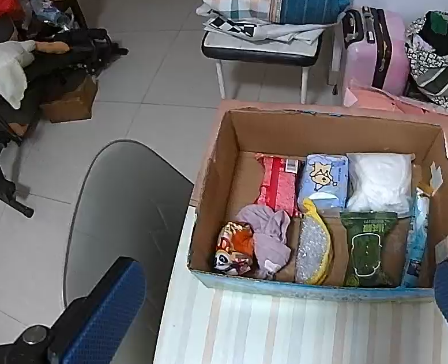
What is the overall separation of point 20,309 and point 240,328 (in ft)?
4.308

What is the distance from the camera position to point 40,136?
5.844 ft

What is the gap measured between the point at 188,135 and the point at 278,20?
26.56 inches

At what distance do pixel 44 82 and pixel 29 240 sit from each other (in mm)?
817

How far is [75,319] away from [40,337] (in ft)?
0.039

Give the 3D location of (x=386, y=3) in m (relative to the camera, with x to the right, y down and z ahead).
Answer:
(0.609, -0.691, 1.130)

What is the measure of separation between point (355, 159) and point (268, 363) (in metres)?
0.334

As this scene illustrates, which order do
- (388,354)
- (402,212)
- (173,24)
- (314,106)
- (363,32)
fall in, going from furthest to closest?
(173,24)
(363,32)
(314,106)
(402,212)
(388,354)

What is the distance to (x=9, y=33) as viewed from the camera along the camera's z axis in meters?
1.433

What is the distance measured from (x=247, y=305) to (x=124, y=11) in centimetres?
238.5

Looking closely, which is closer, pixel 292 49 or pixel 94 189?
pixel 94 189

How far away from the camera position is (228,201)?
574 millimetres

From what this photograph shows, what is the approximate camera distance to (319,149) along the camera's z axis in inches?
22.29

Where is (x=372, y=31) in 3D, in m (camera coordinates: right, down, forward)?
(0.496, -0.515, 1.052)

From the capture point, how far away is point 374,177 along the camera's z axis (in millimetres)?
487

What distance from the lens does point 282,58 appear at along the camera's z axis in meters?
1.180

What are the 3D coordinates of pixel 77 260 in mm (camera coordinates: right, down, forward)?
(-199, 106, 437)

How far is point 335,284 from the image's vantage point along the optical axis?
1.563 ft

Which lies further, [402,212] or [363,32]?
[363,32]

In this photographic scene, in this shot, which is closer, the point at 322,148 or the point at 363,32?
the point at 322,148

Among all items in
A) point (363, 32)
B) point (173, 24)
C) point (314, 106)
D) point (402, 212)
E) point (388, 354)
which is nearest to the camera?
point (388, 354)

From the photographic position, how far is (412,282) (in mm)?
424

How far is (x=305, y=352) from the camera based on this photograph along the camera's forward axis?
0.445 meters
